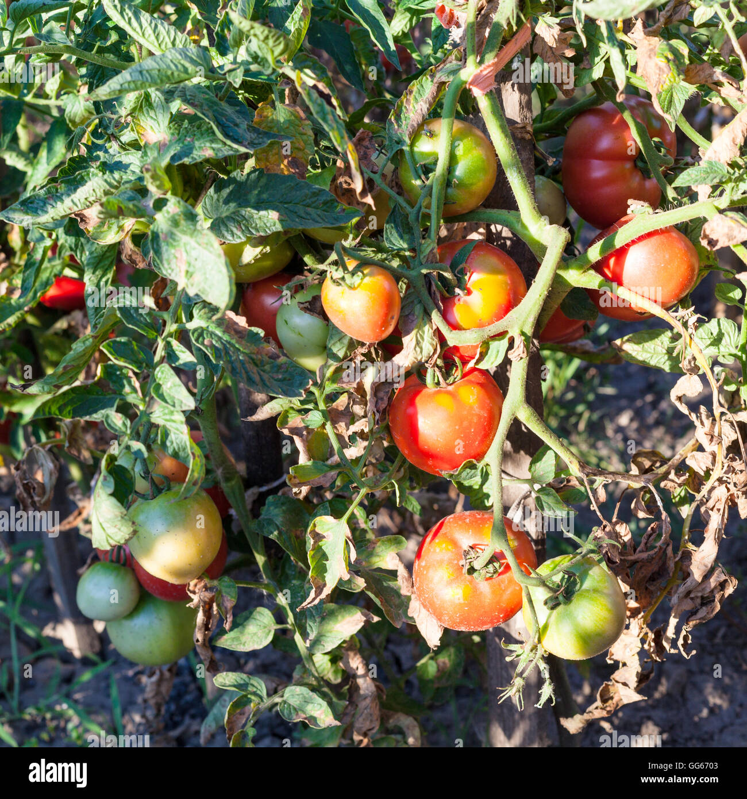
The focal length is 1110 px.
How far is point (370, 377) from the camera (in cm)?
65.5
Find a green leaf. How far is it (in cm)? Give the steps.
Pixel: (269, 206)
Edge pixels: (202, 204), (358, 211)
Apparent size = √((358 − 202)² + (211 − 204)²) = 156 px
True size ≈ 8.6 cm
Depth = focal length × true size / apparent size = 1110 × 8.6 / 156 = 61.2 cm
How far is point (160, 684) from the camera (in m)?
0.920
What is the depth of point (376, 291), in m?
0.617
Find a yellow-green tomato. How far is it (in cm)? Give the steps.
Pixel: (579, 611)
Edge pixels: (556, 655), (603, 565)
Apparent size = √((603 − 556)² + (655 − 565)²) = 102 px
True size ≈ 5.9 cm
Depth = focal length × true size / apparent size = 1110 × 5.9 / 102 = 64.2 cm
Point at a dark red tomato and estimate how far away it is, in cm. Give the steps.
Pixel: (610, 161)
Edge pixels: (586, 219), (636, 96)
Apparent size = √((636 − 586)² + (219 − 96)²) = 133 px
True size ≈ 8.5 cm
Depth = focal length × true size / apparent size = 1110 × 8.5 / 133 = 70.9 cm
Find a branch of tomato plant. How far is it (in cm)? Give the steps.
Pixel: (241, 504)
Edge pixels: (195, 350), (324, 688)
Apparent size = √((324 − 195)² + (688 − 350)²) = 362 px
True size ≈ 24.8 cm
Depth = focal length × true size / apparent size = 1110 × 24.8 / 362 = 76.0 cm
